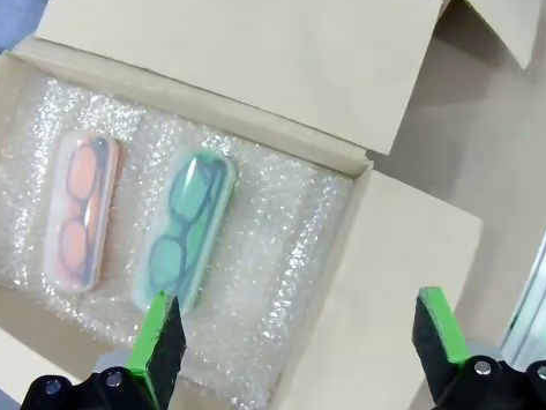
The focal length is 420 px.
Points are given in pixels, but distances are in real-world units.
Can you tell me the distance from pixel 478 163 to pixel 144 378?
363 mm

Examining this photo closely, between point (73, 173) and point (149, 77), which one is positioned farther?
point (73, 173)

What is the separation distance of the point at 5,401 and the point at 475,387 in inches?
82.31

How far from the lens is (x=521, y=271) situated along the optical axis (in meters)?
0.364

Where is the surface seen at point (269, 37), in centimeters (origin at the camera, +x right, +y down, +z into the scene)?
(-0.3, -13.5, 31.9)

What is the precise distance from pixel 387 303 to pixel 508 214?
0.580ft

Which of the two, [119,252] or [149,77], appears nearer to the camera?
[149,77]

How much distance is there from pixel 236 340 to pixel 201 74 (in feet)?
0.825

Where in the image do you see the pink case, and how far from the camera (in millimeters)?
(82, 209), 419 millimeters

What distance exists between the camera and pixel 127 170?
16.19 inches

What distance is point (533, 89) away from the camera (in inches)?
14.13

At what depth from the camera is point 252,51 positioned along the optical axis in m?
0.326

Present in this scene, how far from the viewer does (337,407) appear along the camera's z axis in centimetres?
29.0

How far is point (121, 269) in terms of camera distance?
0.413m

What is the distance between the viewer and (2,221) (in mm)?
432

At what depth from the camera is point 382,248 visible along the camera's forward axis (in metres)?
0.285

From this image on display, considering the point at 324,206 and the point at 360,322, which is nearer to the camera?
the point at 360,322

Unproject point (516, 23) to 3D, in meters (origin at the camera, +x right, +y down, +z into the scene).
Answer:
(0.204, -0.149, 0.284)
